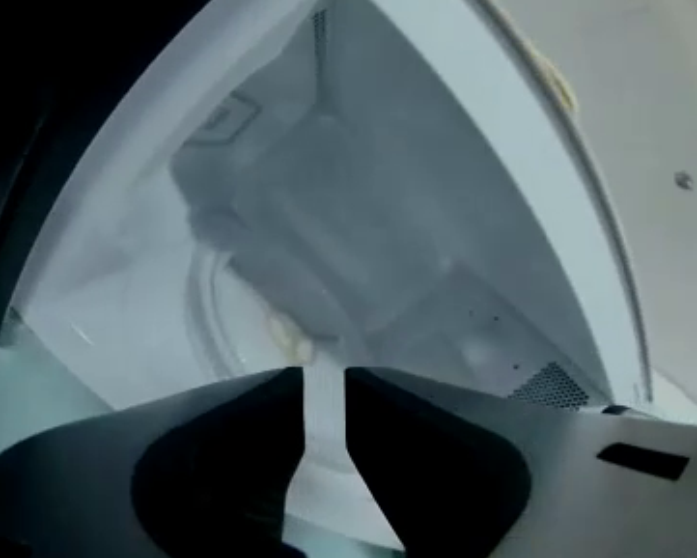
Of pixel (228,236) and pixel (159,163), the more remote from the camera is pixel (228,236).
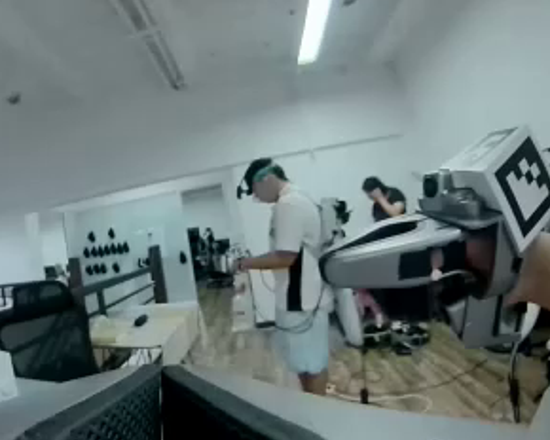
Of pixel (114,14) and pixel (300,270), the more remote from the camera is pixel (114,14).
